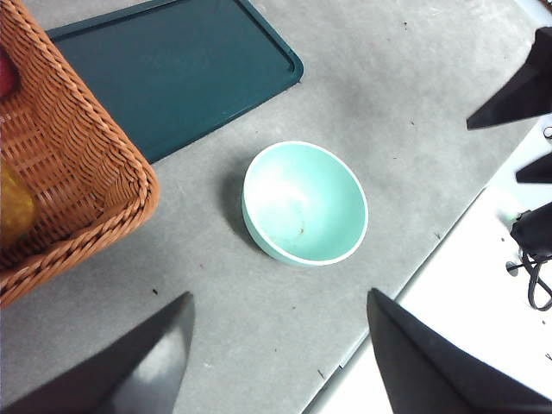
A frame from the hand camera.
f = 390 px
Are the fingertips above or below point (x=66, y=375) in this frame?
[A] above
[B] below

[A] above

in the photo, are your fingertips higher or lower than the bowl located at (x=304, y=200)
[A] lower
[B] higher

[A] lower

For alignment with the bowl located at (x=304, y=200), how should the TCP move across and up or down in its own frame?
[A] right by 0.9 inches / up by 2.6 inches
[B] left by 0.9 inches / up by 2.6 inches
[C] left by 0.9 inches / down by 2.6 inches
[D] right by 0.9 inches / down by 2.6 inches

[D] right by 0.9 inches / down by 2.6 inches

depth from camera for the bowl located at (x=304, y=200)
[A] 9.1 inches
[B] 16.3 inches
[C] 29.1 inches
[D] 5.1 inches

[B] 16.3 inches

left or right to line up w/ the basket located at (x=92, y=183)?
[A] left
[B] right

[A] left

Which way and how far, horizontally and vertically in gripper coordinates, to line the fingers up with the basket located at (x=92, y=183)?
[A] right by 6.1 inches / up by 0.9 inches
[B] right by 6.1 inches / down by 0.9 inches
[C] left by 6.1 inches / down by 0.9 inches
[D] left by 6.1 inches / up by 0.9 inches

[C] left by 6.1 inches / down by 0.9 inches

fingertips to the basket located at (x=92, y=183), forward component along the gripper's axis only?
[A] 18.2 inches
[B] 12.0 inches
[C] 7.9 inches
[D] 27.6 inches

[C] 7.9 inches

